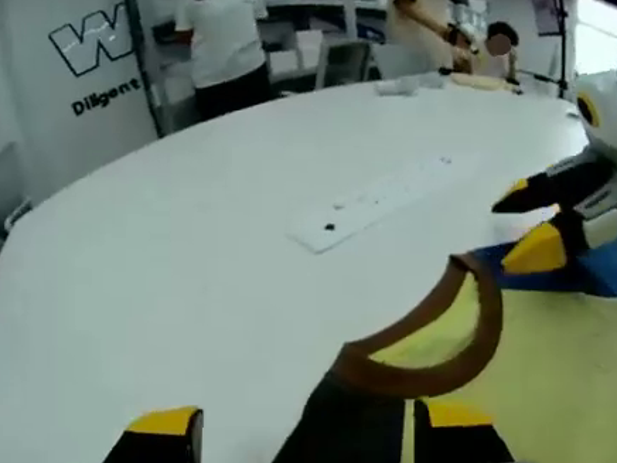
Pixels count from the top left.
Please tell me the depth of the spot at <463, 177> as seen from the camera.

Around 34.8 centimeters.

For this image, determine the depth of the white table located at <194, 255>.

Around 27.1 centimeters.

The spot at <312, 14> — depth?

Around 234.4 centimeters.

